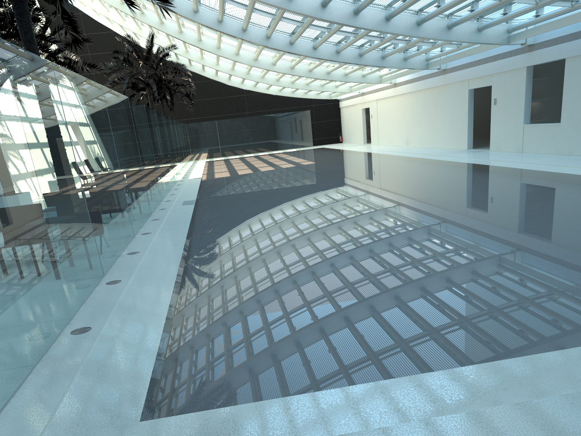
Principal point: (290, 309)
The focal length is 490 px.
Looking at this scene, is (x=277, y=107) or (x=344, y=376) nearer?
(x=344, y=376)

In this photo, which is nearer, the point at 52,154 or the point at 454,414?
the point at 454,414

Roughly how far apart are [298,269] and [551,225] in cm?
369

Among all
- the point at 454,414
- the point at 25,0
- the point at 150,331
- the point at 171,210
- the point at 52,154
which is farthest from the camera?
the point at 171,210

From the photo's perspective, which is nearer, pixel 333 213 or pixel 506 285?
pixel 506 285

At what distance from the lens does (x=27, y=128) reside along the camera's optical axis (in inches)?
187

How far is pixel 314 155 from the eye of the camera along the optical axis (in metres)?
28.6

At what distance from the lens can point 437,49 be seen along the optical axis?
21.3 meters

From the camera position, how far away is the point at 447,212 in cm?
860

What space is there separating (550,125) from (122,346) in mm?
15366

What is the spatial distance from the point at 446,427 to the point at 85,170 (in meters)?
5.85

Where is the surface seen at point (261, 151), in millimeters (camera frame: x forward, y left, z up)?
(37493, 2215, 12030)

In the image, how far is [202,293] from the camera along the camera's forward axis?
568 centimetres

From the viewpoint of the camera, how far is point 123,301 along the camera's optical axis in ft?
18.5

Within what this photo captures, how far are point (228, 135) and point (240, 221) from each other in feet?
95.8

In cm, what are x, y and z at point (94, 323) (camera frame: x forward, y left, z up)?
(498, 197, -13)

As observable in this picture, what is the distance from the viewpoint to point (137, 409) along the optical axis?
132 inches

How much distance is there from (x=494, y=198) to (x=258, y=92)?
105 feet

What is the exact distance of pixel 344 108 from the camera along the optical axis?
3744cm

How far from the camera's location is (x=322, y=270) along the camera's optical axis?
6.05 m

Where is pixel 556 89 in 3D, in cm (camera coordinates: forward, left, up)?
(1759, -945, 784)

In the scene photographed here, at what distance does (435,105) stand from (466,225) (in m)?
17.4

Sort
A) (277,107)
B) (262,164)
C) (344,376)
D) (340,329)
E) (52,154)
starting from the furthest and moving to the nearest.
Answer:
(277,107) > (262,164) > (52,154) > (340,329) > (344,376)
